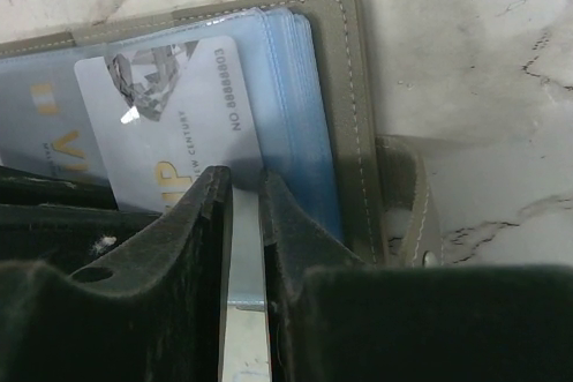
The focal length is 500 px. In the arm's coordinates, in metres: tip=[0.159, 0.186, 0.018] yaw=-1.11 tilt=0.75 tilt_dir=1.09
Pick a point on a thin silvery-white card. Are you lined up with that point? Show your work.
Thin silvery-white card: pixel (166, 100)
Spot straight below the gripper: (262, 167)
Error right in the picture ≈ -0.026 m
Error up in the picture ≈ 0.022 m
Picture right, in the arm's axes = (cos(yaw), sin(yaw)) = (cos(-1.11), sin(-1.11)) = (0.445, -0.896)
Picture up, in the arm's axes = (-sin(yaw), cos(yaw)) = (0.896, 0.445)
Move = error right · picture right + error up · picture up = -0.026 · (0.445, -0.896) + 0.022 · (0.896, 0.445) = (0.008, 0.033) m
Goal = tip + move = (0.159, 0.186) + (0.008, 0.033) = (0.167, 0.219) m
Length of the move = √(0.008² + 0.033²) = 0.034 m
Lined up (within 0.02 m)? 0.034 ≥ 0.02, so no
